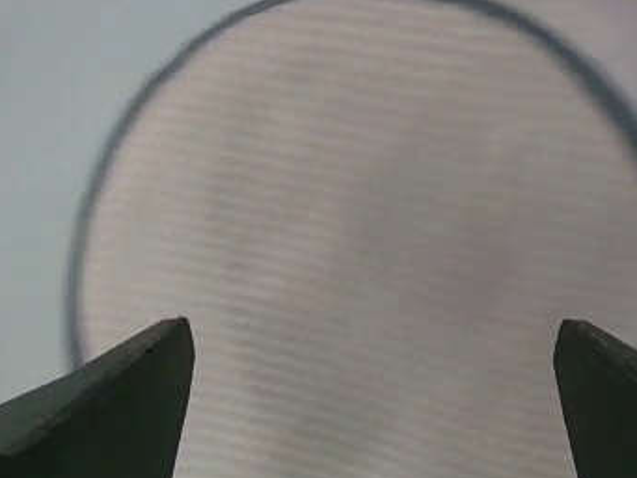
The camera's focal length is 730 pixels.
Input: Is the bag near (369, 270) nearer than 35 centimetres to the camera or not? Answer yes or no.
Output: yes
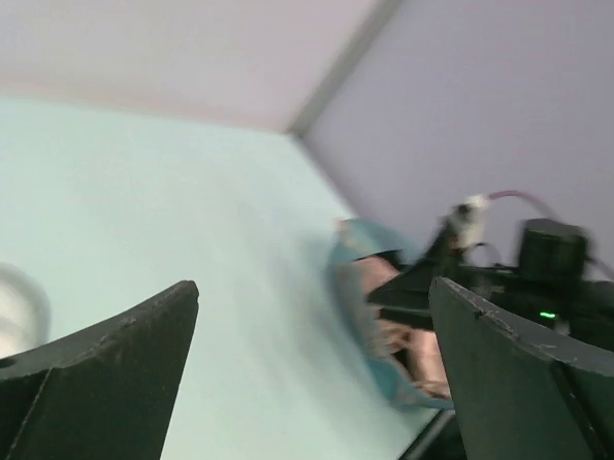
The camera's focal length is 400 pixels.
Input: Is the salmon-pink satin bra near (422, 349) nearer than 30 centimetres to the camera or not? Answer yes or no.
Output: no
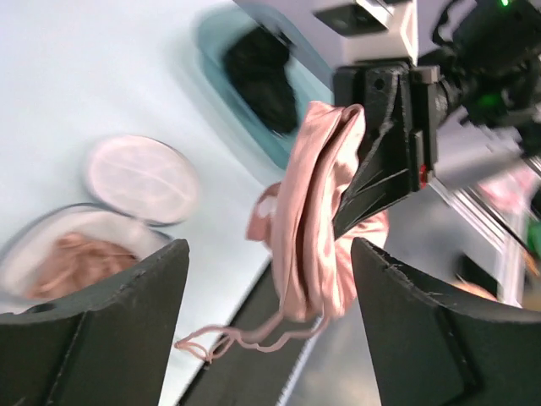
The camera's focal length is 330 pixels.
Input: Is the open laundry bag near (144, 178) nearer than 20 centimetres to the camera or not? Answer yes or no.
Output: no
